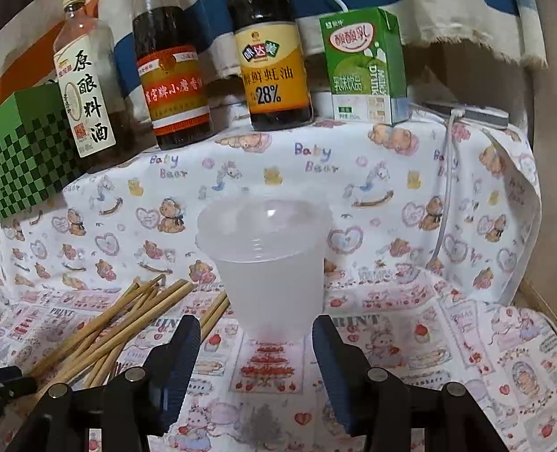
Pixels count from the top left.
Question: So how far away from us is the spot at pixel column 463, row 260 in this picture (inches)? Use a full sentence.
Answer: The spot at pixel column 463, row 260 is at a depth of 9.6 in.

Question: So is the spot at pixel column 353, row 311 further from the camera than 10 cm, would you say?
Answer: Yep

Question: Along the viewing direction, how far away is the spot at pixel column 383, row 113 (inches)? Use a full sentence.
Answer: The camera is separated from the spot at pixel column 383, row 113 by 8.3 in.

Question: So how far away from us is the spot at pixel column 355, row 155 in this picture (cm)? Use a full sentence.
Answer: From the lens, the spot at pixel column 355, row 155 is about 22.3 cm away.

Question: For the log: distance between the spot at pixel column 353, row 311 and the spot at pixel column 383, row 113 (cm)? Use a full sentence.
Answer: The Euclidean distance from the spot at pixel column 353, row 311 to the spot at pixel column 383, row 113 measures 17.4 cm.

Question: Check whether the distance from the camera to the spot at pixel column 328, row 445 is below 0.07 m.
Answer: Nope

